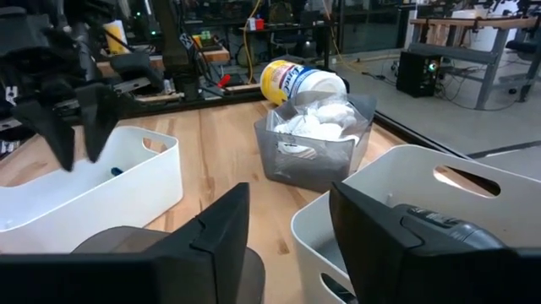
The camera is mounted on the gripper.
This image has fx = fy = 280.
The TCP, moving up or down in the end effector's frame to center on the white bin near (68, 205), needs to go 3 in down.
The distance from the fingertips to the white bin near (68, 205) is 9 in.
